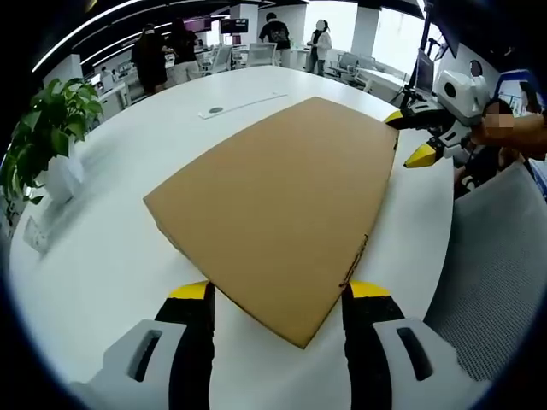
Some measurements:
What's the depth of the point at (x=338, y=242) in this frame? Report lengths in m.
0.103 m.
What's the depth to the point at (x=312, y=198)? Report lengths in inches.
4.8 in.
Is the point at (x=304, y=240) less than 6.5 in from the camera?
Yes.
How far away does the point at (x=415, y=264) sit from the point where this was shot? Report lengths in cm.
18.7 cm.
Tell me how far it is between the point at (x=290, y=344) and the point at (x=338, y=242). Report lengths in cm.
12.0 cm.
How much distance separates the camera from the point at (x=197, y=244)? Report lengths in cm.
9.7 cm.
